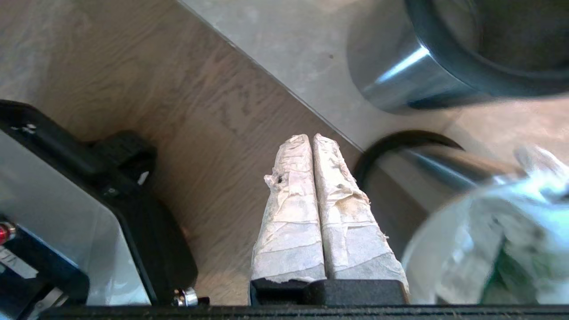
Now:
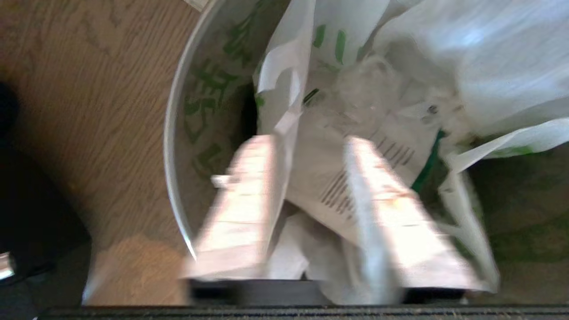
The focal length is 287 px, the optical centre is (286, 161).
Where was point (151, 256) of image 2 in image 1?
[236, 290]
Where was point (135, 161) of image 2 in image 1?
[240, 214]
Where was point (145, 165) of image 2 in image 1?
[247, 217]
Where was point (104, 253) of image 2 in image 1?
[197, 284]
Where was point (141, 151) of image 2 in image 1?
[246, 207]
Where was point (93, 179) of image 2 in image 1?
[201, 224]
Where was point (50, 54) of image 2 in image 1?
[189, 128]
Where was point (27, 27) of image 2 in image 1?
[177, 108]
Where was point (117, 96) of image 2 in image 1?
[236, 164]
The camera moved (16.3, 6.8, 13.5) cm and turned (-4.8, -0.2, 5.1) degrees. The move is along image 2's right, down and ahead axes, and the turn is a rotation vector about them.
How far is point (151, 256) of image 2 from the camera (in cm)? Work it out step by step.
Same point in image 1: (236, 290)
Lens distortion: small
Without the rotation = (236, 290) rotated by (4.8, 0.2, -5.1) degrees = (249, 266)
Disparity in x = 249 − 151 = 98 px
Pixels from centre = 249 − 286 = -37 px
Depth = (focal length × move right − pixels from centre × move ahead) / disparity = (287 × 16.3 − (-37) × 13.5) / 98 = (4678.1 − (-499.5)) / 98 = 5177.6 / 98 = 52.8 cm
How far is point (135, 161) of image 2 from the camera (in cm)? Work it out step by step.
Same point in image 1: (240, 214)
Lens distortion: small
Without the rotation = (240, 214) rotated by (4.8, 0.2, -5.1) degrees = (245, 193)
Disparity in x = 245 − 135 = 110 px
Pixels from centre = 245 − 286 = -41 px
Depth = (focal length × move right − pixels from centre × move ahead) / disparity = (287 × 16.3 − (-41) × 13.5) / 110 = (4678.1 − (-553.5)) / 110 = 5231.6 / 110 = 47.6 cm
